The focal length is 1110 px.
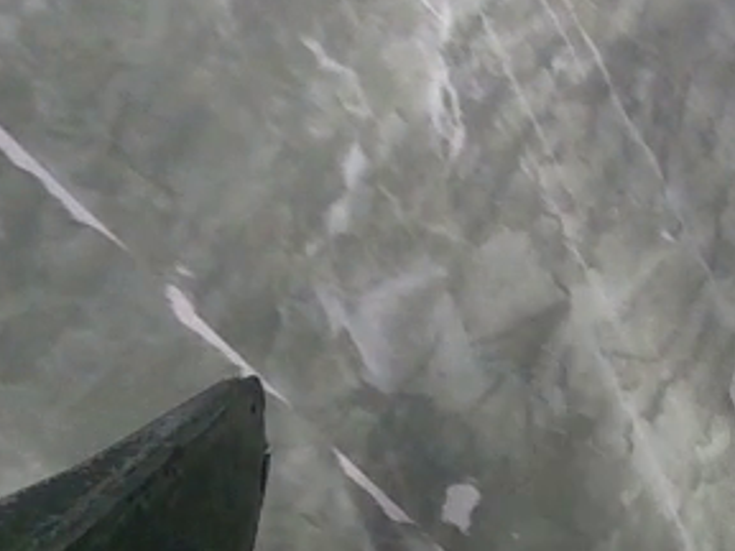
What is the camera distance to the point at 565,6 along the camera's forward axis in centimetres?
22.9

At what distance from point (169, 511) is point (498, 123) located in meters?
0.124

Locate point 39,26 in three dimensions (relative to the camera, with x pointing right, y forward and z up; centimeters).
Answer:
(-5.9, 21.4, 4.6)

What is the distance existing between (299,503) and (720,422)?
0.079 m

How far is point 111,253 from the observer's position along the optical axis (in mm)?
201

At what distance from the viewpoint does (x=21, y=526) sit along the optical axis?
99 millimetres

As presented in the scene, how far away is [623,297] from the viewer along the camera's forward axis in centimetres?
20.8

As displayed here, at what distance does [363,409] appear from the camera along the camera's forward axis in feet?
0.643

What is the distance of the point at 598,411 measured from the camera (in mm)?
200

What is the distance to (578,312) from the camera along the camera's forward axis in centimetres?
20.6

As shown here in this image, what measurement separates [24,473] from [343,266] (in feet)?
0.206

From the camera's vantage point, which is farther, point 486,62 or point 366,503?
point 486,62

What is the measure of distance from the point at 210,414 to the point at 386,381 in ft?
0.227

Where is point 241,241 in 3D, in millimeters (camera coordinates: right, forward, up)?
(-22, 204, 6)

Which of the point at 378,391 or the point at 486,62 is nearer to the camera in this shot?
the point at 378,391

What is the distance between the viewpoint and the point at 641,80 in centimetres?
22.5

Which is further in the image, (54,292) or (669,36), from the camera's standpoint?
(669,36)

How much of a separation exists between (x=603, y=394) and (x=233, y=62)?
0.308ft

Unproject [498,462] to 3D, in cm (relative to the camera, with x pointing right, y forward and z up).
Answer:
(2.4, 19.5, -3.3)

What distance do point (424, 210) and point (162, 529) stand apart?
0.108 metres

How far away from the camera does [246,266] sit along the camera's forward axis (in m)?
0.202
